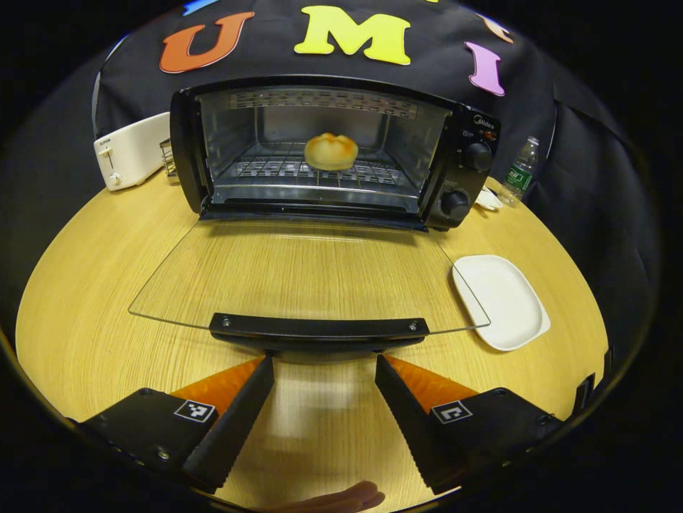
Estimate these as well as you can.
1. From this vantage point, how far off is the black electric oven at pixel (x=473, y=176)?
Roughly 8.0 inches
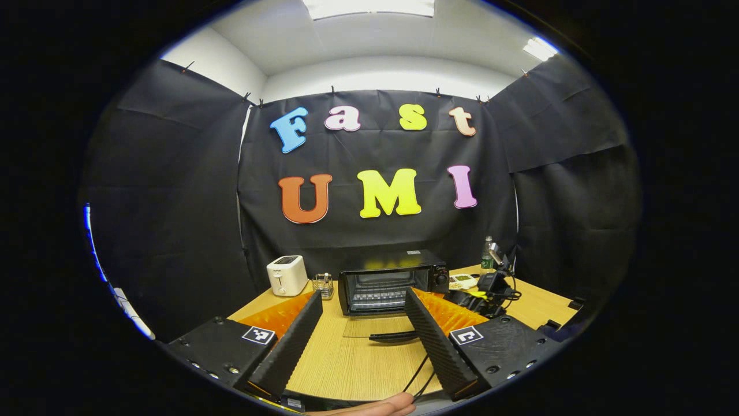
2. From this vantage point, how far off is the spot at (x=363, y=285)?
Roughly 26.6 inches
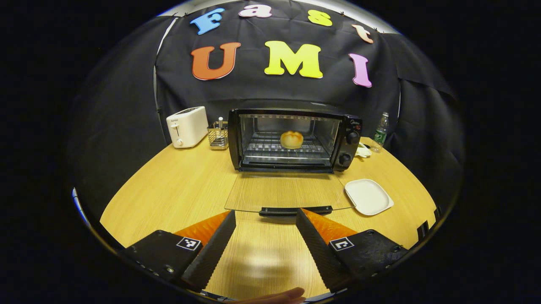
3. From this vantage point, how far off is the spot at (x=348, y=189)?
Roughly 11.4 inches
